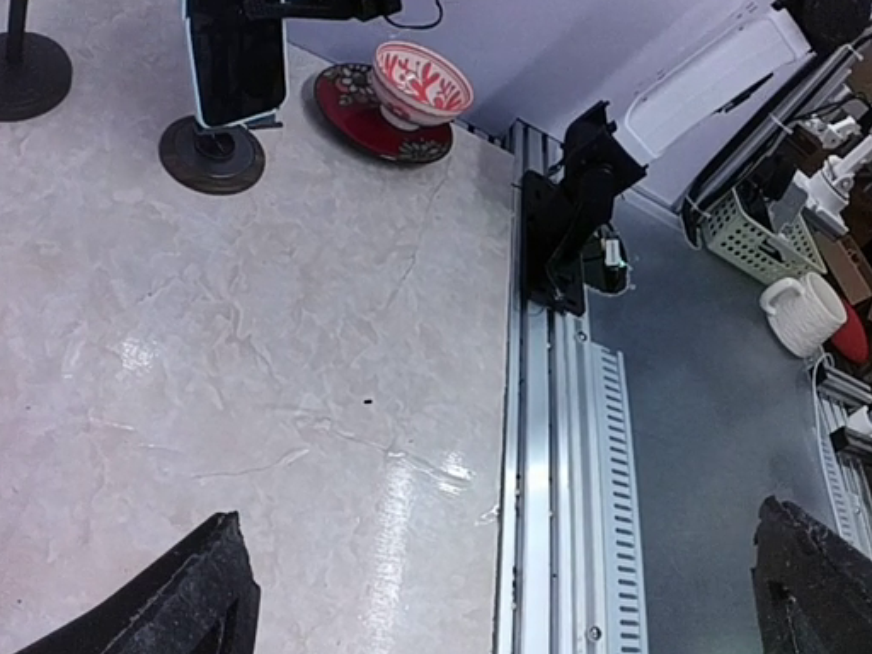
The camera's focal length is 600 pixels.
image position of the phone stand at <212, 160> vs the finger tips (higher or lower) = higher
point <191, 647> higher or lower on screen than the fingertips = lower
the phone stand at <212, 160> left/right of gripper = left
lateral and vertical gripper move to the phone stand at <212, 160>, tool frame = 23.0 cm to the left, 4.5 cm down
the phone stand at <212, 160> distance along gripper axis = 37.5 cm
